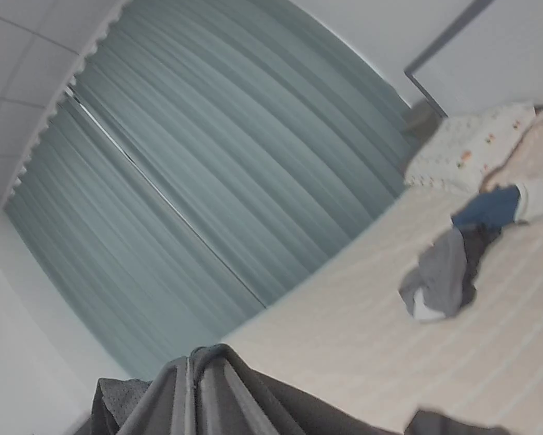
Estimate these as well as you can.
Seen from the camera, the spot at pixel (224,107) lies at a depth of 72 in.
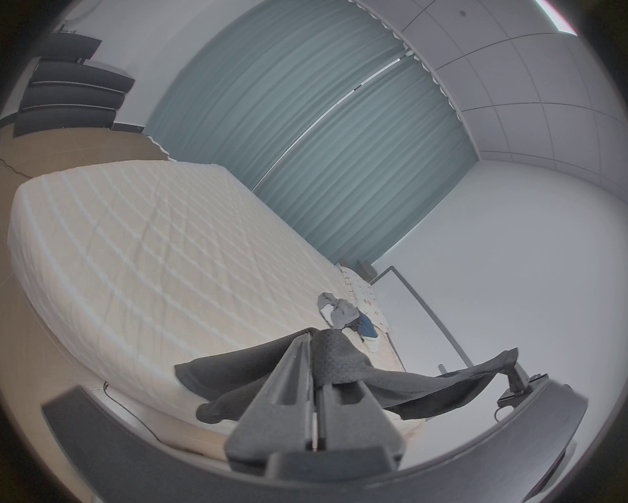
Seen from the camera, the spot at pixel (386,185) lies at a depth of 70 in.
